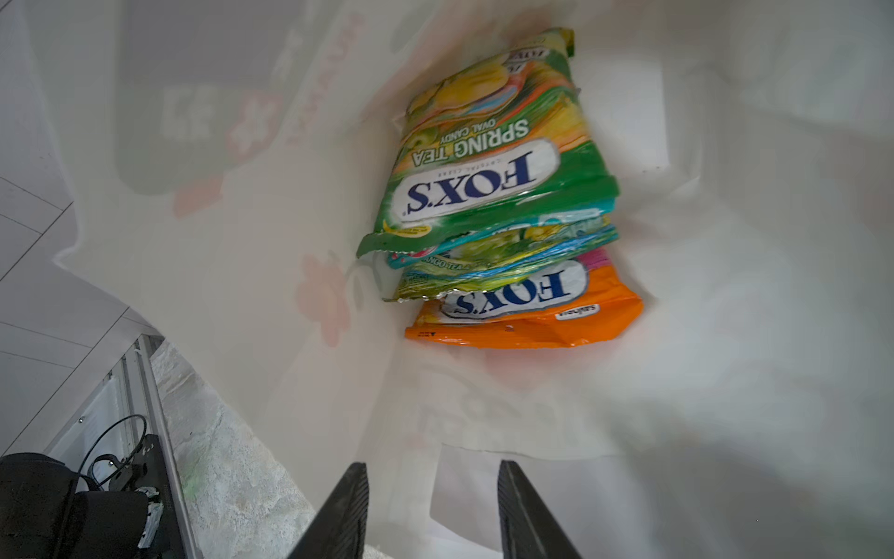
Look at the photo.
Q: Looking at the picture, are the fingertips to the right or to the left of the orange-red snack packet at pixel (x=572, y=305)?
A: left
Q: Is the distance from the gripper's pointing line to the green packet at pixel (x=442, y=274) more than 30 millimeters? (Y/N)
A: N
